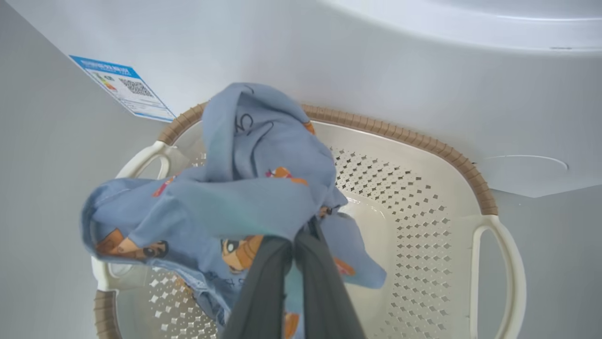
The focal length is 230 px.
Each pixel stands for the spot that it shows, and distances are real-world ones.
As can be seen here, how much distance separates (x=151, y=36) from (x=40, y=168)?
0.289m

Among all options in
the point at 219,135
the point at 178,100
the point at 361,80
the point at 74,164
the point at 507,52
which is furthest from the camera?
the point at 74,164

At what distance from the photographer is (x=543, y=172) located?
9.51 inches

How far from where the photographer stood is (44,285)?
0.249m

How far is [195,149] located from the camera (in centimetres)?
20.5

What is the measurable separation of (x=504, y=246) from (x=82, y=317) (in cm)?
41.3

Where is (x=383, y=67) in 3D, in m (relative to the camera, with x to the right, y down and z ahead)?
(0.056, -0.064, 0.150)

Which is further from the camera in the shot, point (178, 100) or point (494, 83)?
point (178, 100)

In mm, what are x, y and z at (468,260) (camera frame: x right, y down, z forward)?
(144, 80, 190)

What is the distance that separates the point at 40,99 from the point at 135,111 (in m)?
0.184

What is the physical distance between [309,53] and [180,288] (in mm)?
208

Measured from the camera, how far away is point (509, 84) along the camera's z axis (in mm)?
142

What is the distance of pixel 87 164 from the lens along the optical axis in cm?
29.8

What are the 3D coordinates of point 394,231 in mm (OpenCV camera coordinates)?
(122, 84, 290)

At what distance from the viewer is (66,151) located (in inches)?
11.82

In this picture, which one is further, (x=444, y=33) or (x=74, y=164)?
(x=74, y=164)

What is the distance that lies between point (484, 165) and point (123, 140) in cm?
45.0

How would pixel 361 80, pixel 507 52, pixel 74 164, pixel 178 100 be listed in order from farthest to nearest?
pixel 74 164 → pixel 178 100 → pixel 361 80 → pixel 507 52

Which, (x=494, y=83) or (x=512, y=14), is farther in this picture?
(x=494, y=83)

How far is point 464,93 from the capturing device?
158 millimetres

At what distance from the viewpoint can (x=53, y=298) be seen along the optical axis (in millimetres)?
246

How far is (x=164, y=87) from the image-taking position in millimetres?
216

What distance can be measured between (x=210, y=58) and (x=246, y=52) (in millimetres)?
31
